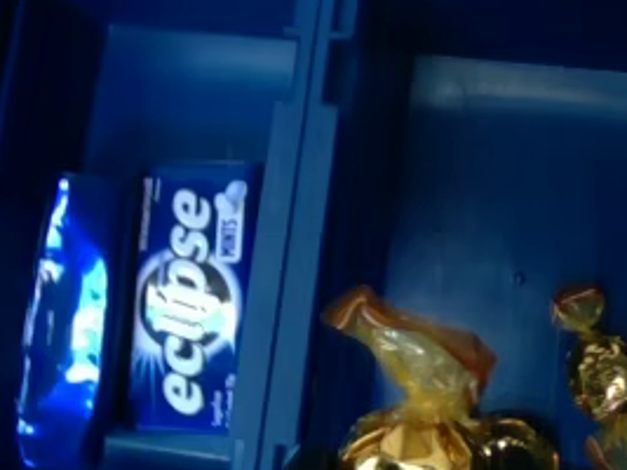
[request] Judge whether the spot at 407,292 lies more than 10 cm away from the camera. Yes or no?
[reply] yes
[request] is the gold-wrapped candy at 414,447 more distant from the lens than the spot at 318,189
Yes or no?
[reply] no
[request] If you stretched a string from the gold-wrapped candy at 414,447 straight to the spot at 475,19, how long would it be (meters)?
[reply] 0.150 m
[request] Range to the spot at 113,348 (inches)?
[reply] 8.8 in
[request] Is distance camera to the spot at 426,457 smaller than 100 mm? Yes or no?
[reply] yes
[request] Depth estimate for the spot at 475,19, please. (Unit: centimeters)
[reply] 20.8 cm
